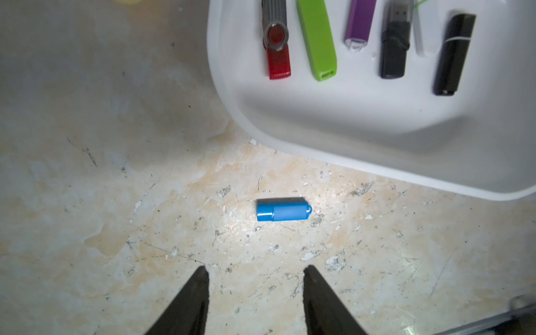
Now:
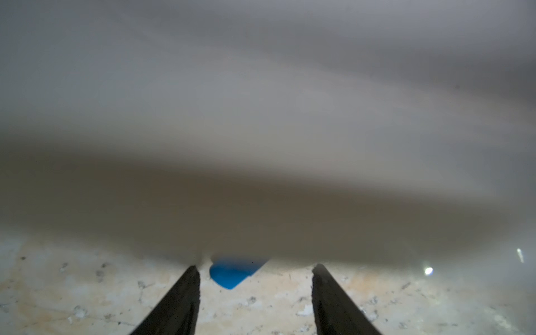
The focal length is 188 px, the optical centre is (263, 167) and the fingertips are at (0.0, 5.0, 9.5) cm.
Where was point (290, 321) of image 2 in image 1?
[296, 265]
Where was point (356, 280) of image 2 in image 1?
[333, 236]
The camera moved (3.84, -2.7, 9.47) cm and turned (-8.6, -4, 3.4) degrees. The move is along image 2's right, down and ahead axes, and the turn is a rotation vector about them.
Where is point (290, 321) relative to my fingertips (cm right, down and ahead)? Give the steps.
In image 1: (296, 265)
Lens distortion: small
Corrected for the turn = (296, 265) rotated by (8.6, 4, -3.4) degrees = (312, 230)
Parallax in y = 230 − 321 = -91 px
Pixels from centre = 230 − 167 = 63 px
Depth = (focal length × move down − pixels from centre × move ahead) / parallax = (188 × (-2.7) − 63 × 9.47) / (-91) = (-507.6 − 596.61) / (-91) = -1104.21 / (-91) = 12.1 cm
Right of the camera ≈ 1.8 cm
Down from the camera ≈ 9.3 cm
From the fingertips = (right, down, depth) − fingertips = (1.8, 9.3, 12.1) − (0.0, 5.0, 9.5) = (1.8, 4.3, 2.6) cm
Between the fingers? no
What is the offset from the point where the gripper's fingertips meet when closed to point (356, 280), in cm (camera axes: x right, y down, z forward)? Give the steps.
In image 1: (333, 236)
Lens distortion: small
Corrected for the turn = (333, 236) rotated by (8.6, 4, -3.4) degrees = (348, 202)
Parallax in y = 202 − 280 = -78 px
Pixels from centre = 202 − 167 = 35 px
Depth = (focal length × move down − pixels from centre × move ahead) / parallax = (188 × (-2.7) − 35 × 9.47) / (-78) = (-507.6 − 331.45) / (-78) = -839.05 / (-78) = 10.8 cm
Right of the camera ≈ 5.4 cm
Down from the camera ≈ 6.1 cm
From the fingertips = (right, down, depth) − fingertips = (5.4, 6.1, 10.8) − (0.0, 5.0, 9.5) = (5.4, 1.1, 1.3) cm
Between the fingers? no
